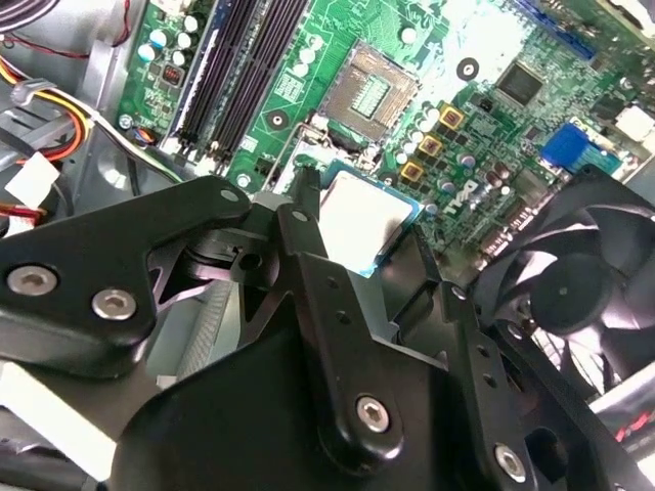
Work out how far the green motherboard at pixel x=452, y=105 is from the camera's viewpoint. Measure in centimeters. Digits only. 22.3
